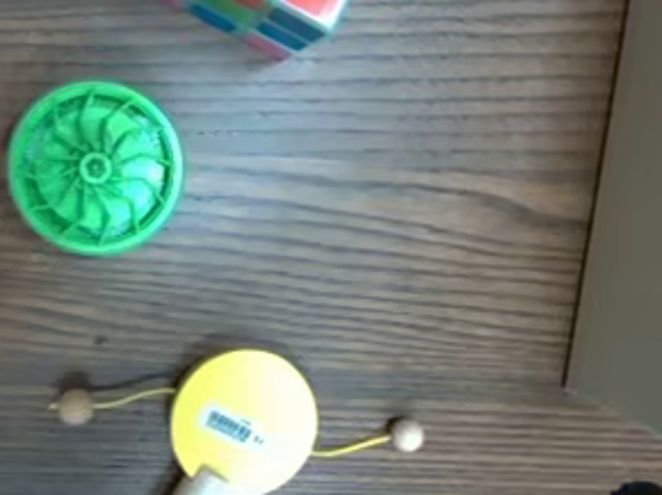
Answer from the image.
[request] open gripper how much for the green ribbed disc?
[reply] 0.051 m
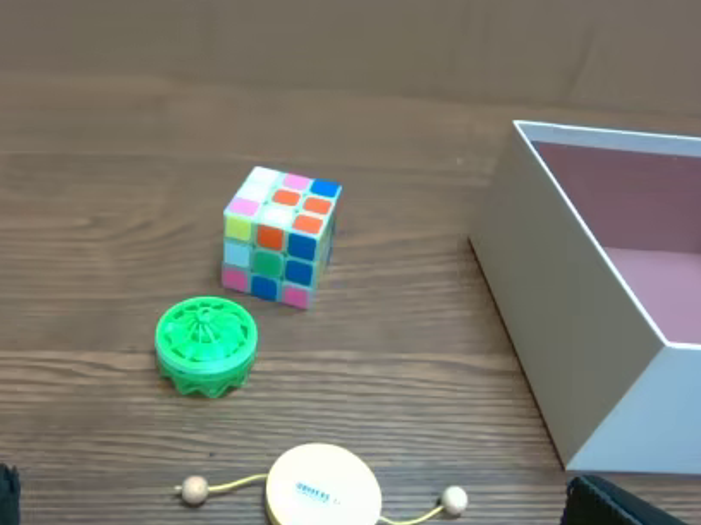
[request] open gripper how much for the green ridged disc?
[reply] 0.050 m
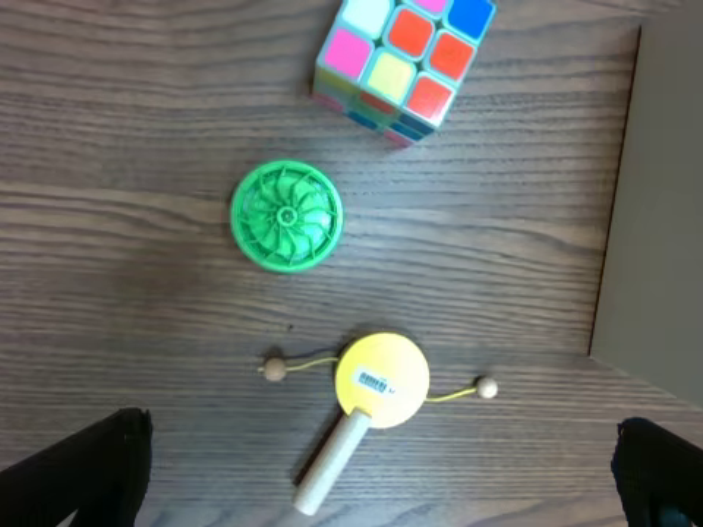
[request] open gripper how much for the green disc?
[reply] 0.052 m
